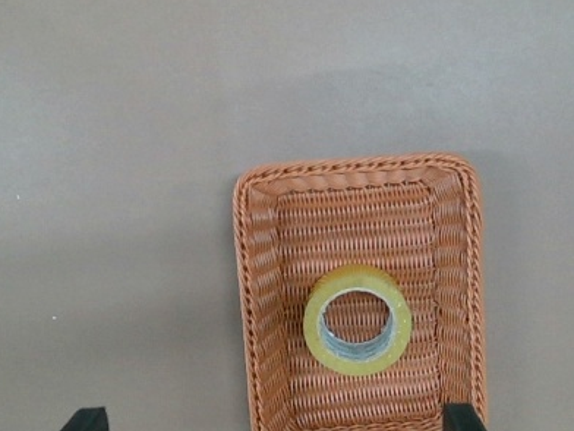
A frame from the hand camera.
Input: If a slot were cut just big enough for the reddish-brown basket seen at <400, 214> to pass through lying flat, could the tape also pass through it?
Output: Yes.
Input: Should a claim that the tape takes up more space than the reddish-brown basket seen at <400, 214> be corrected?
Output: Yes.
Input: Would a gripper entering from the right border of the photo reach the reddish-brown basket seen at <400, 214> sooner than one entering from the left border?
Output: Yes.
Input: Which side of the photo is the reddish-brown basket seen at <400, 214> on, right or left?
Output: Right.
